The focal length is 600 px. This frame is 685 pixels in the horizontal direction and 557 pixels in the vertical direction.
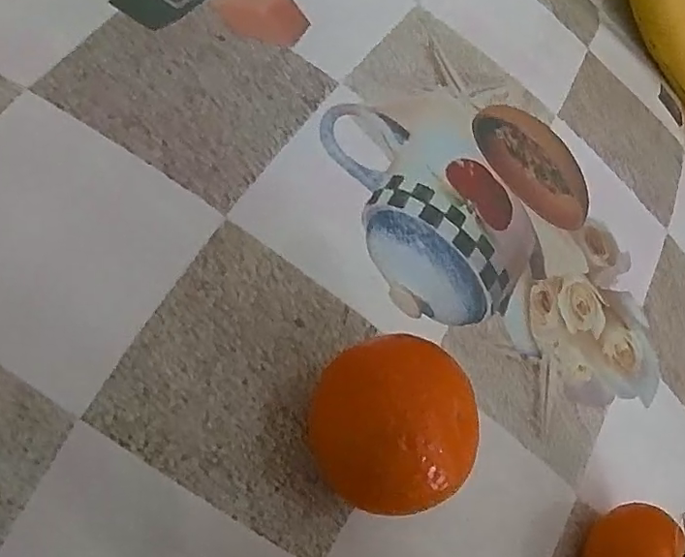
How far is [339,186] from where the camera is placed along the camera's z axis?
6.49 inches

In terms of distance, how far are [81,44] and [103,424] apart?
0.11 meters

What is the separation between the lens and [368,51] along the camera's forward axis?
187 millimetres

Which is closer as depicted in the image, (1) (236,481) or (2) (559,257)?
(1) (236,481)

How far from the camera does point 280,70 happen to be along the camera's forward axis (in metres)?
0.17

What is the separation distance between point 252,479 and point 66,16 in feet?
0.46

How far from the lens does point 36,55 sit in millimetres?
142

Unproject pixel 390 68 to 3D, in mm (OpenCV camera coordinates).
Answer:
(16, -70, 189)

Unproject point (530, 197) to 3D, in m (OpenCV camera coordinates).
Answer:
(0.063, -0.030, 0.196)

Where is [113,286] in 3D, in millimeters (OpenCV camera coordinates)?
(-52, 0, 131)

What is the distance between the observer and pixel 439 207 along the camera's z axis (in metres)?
0.18

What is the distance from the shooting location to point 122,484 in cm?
11.6

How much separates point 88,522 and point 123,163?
0.09 meters

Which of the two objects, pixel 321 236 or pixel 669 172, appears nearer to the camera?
pixel 321 236

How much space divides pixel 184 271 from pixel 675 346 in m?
0.18

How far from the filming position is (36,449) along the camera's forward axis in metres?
0.11

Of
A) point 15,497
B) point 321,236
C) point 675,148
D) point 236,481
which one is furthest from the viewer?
point 675,148

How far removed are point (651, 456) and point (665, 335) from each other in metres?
0.05

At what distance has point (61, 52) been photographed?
0.14m

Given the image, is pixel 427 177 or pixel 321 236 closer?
pixel 321 236

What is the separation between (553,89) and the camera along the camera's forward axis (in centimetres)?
22.1

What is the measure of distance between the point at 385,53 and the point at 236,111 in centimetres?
6.0

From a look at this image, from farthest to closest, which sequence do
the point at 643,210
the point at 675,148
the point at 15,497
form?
1. the point at 675,148
2. the point at 643,210
3. the point at 15,497
